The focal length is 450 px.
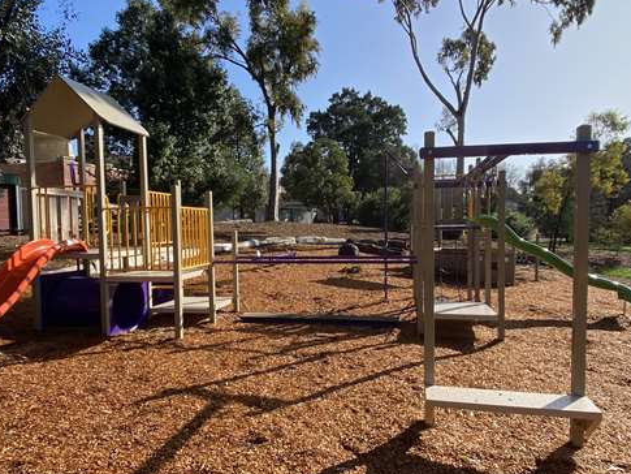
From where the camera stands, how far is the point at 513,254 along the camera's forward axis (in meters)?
10.8

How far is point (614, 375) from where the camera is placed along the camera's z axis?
471 centimetres

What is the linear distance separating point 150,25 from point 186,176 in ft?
18.6

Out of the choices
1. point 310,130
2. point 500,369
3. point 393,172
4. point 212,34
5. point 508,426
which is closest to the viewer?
point 508,426

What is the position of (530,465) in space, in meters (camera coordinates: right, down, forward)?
(1.39, 1.49, 2.88)

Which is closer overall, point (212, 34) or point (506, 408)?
point (506, 408)

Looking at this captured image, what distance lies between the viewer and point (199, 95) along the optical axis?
16.5 meters

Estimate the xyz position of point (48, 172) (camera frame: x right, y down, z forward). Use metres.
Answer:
(-4.26, -1.01, 7.31)

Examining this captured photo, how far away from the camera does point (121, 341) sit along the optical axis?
5.69 m

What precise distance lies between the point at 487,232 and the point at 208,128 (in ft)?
41.9

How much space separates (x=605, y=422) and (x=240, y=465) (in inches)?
114

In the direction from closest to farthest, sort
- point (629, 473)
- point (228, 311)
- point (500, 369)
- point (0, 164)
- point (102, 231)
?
point (629, 473) → point (500, 369) → point (102, 231) → point (228, 311) → point (0, 164)

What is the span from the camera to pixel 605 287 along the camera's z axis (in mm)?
7772

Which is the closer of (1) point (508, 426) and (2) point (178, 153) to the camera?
(1) point (508, 426)

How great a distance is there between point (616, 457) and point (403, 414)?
1454mm

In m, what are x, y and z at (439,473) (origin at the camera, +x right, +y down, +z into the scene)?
(0.77, 1.48, 2.77)

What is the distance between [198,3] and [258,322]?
18.8 metres

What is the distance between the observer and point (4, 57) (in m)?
11.6

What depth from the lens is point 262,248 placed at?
15.2 metres

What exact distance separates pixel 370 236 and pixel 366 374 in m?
16.3

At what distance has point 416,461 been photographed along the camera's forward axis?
2904 mm

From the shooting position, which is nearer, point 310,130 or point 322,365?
point 322,365

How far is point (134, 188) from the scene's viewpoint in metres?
17.2
